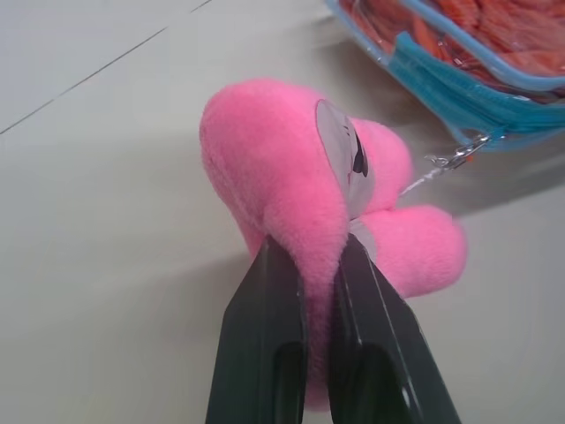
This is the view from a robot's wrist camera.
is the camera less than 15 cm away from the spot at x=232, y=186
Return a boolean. True
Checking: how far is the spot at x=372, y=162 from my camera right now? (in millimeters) 123 mm.
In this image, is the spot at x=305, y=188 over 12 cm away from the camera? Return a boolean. False
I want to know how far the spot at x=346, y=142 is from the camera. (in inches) 3.8 in.
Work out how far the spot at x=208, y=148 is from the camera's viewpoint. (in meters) 0.097 m.
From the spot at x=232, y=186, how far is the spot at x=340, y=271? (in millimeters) 39 mm.
